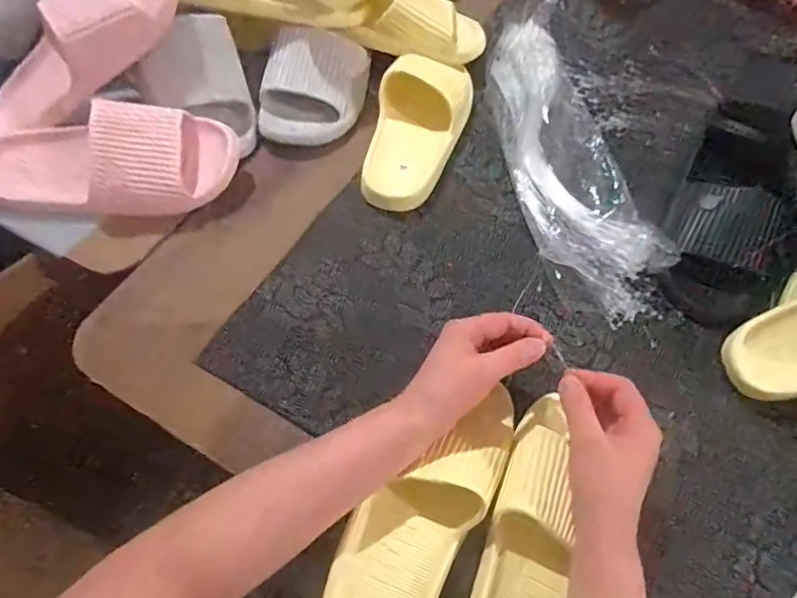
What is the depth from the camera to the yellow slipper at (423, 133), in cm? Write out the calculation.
Edges: (435, 60), (388, 211)
Actual size parallel to the image plane ≈ 18.6 cm
Apparent size = √((435 - 388)² + (211 - 60)²) = 158 px
Focal length ≈ 540 px
Depth = focal length · actual size / apparent size = 540 · 18.6 / 158 = 63.6 cm
